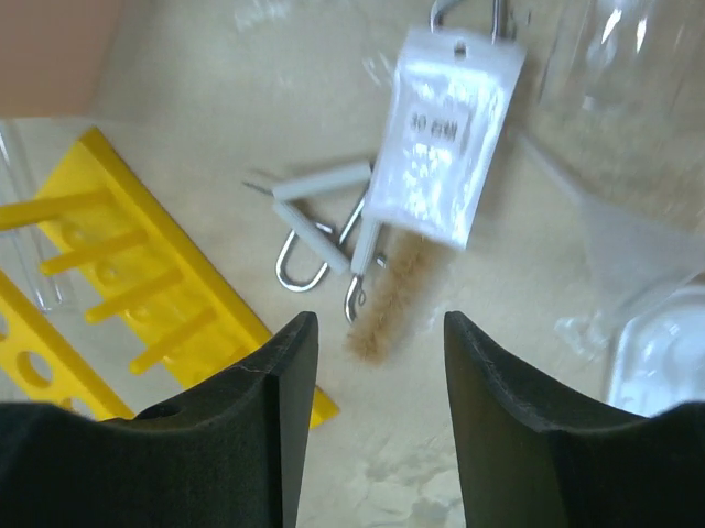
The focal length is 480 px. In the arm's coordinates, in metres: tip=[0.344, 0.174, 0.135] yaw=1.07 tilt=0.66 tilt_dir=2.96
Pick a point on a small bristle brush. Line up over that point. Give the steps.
Small bristle brush: pixel (413, 255)
Going straight down, the gripper lands at: (433, 244)
Error right in the image: about -0.011 m
Error up in the image: about -0.007 m
Image right, in the arm's axes = (cos(yaw), sin(yaw)) = (cos(1.07), sin(1.07)) = (0.480, 0.877)
Image up, in the arm's axes = (-sin(yaw), cos(yaw)) = (-0.877, 0.480)
Move = error right * image right + error up * image up = -0.011 * (0.480, 0.877) + (-0.007) * (-0.877, 0.480) = (0.001, -0.013) m
Goal = tip + move = (0.344, 0.174) + (0.001, -0.013) = (0.345, 0.161) m
Distance to move = sqrt(0.001^2 + (-0.013)^2) = 0.013 m
Lined up before moving (within 0.02 m)? 0.013 < 0.02, so yes
